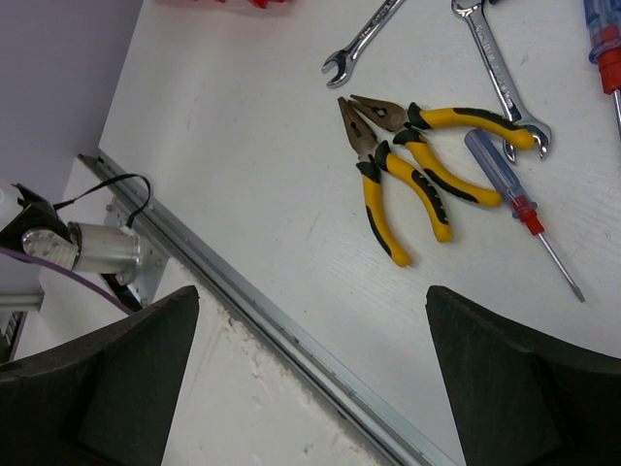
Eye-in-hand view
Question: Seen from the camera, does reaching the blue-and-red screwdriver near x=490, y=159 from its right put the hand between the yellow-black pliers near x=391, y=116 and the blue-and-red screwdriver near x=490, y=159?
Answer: No.

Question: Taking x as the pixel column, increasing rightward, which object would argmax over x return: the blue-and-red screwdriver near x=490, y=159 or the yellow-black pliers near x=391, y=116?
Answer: The blue-and-red screwdriver.

